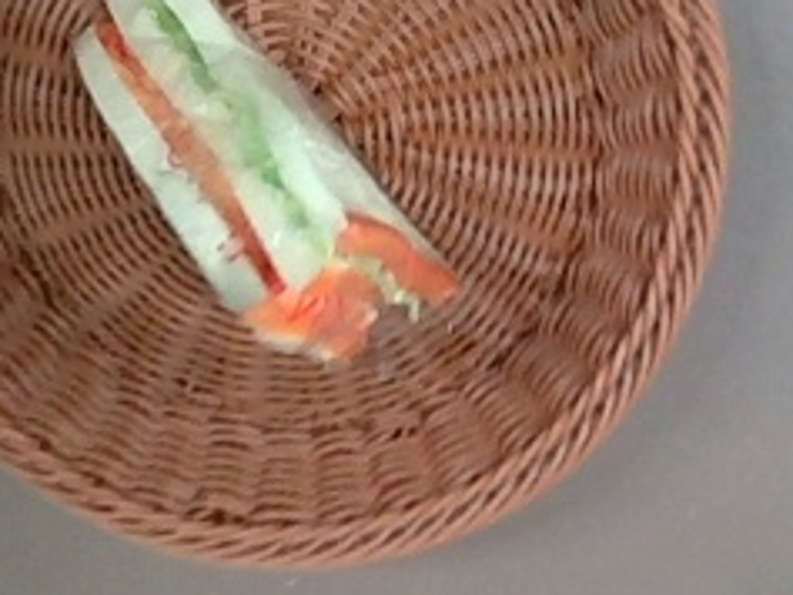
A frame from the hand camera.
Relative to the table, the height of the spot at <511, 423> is 40 mm.
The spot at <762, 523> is 0 mm above the table.
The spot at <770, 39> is 0 mm above the table.
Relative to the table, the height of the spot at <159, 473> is 37 mm.
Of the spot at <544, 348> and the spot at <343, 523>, the spot at <343, 523> is higher.
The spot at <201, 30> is 60 mm above the table.
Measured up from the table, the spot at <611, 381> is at 60 mm.
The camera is 475 mm above the table.
